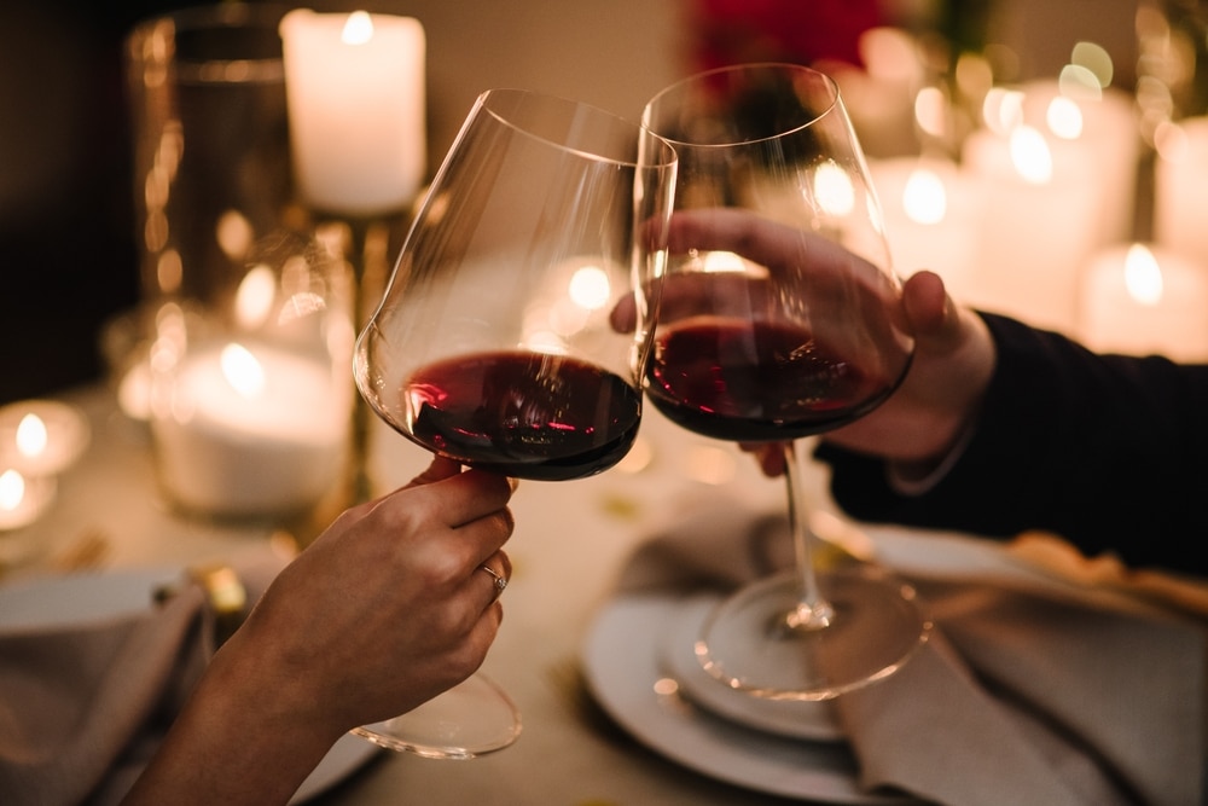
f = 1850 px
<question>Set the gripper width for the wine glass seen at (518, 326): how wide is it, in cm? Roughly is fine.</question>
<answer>9</answer>
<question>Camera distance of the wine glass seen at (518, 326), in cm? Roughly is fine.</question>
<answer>64</answer>
